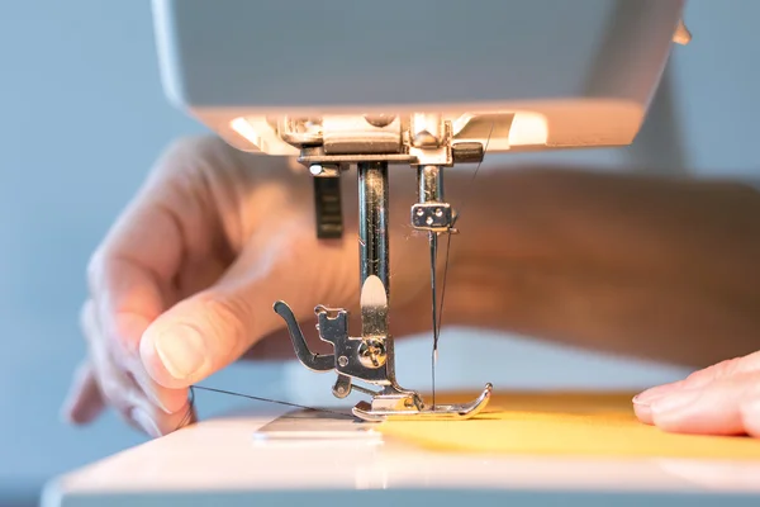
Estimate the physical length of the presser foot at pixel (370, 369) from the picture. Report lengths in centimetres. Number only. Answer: 4
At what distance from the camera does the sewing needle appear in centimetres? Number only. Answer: 22
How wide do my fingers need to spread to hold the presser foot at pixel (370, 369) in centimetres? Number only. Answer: 2
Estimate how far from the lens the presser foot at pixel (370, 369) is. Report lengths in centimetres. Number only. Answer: 22
